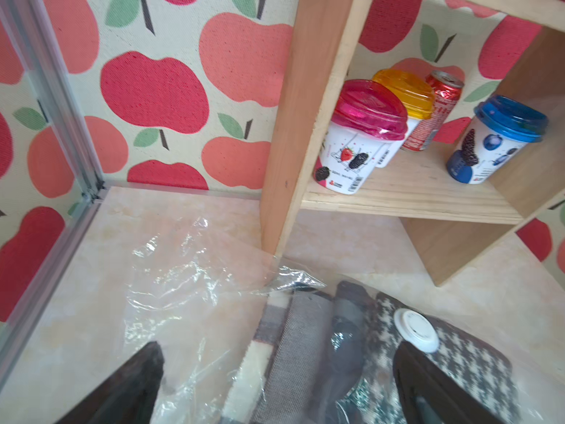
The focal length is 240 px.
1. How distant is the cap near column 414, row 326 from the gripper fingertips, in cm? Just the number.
26.0
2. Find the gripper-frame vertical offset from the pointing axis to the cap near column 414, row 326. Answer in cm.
down 15.3
